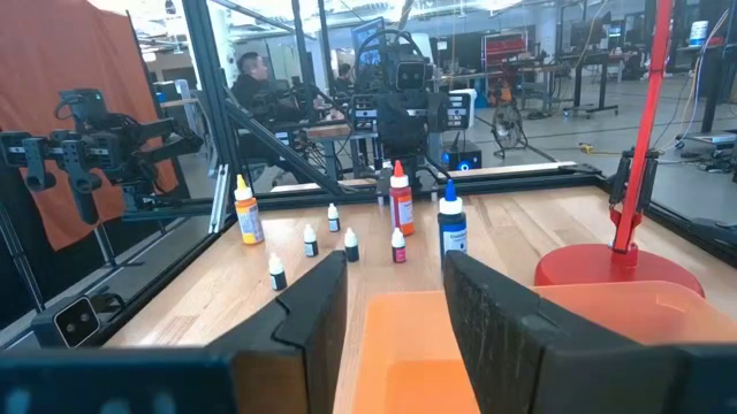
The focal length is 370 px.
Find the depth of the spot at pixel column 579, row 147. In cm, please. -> approx. 307.4 cm
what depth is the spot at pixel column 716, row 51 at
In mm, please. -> approx. 2738 mm
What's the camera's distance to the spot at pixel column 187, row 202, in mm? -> approx. 823 mm
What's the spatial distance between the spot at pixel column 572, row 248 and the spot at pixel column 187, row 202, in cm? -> approx. 74.8 cm
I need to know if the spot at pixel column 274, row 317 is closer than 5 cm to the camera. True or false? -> false
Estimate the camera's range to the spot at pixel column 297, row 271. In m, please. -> approx. 0.525 m
